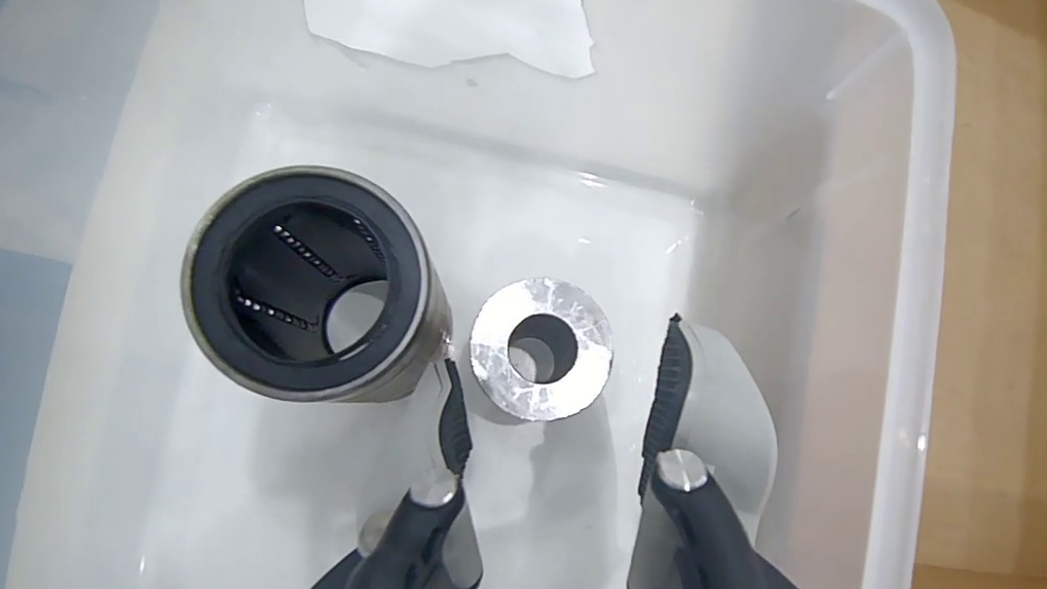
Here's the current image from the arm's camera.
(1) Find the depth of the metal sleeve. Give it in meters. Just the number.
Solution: 0.132
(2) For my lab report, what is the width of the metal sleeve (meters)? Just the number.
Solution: 0.038
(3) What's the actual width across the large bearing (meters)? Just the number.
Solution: 0.053
